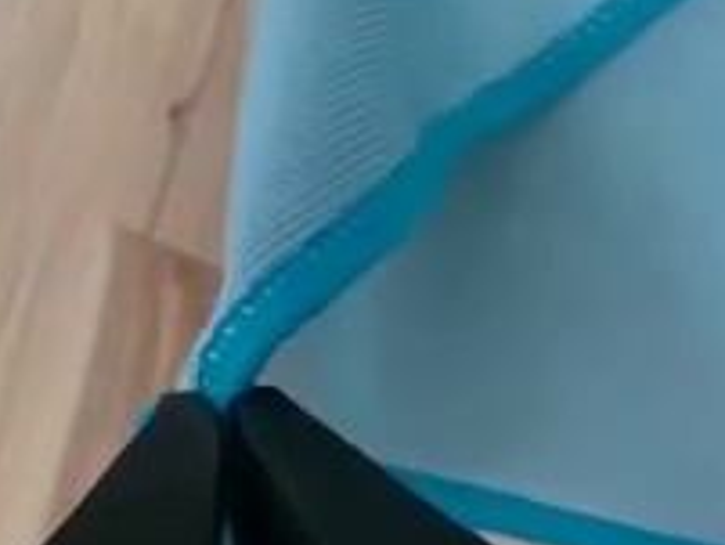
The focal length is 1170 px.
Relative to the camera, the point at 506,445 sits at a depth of 19 cm.
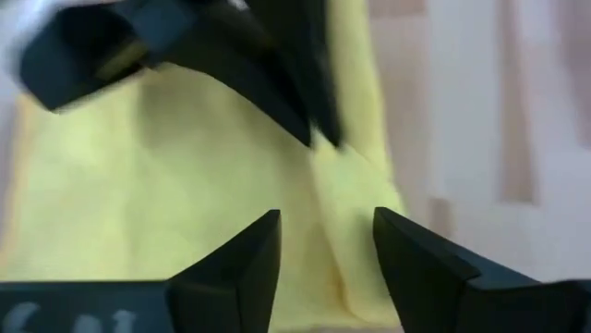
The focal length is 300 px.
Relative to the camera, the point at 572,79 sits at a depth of 14 cm.
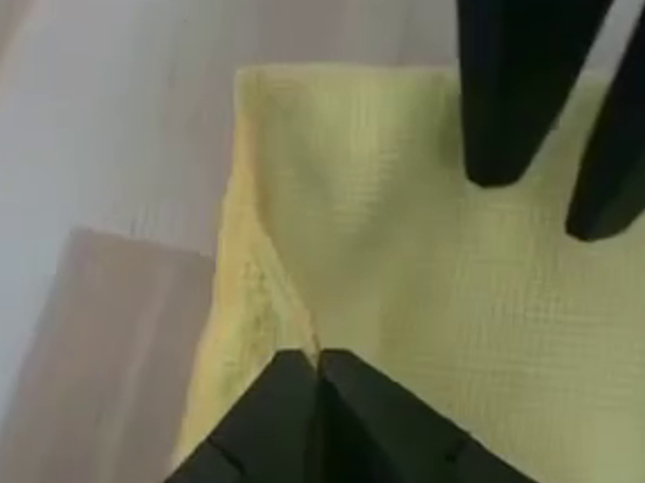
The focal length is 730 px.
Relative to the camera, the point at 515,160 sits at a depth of 13 cm.
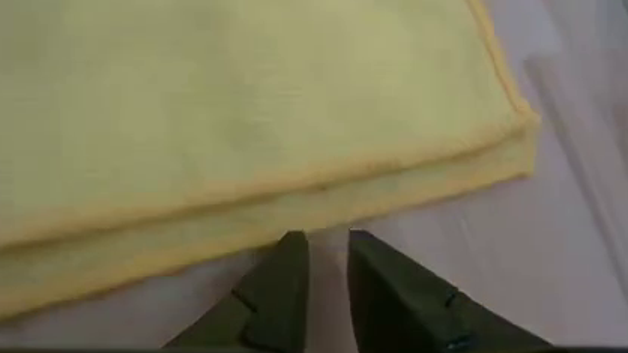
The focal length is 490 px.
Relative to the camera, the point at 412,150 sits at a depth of 13 cm.
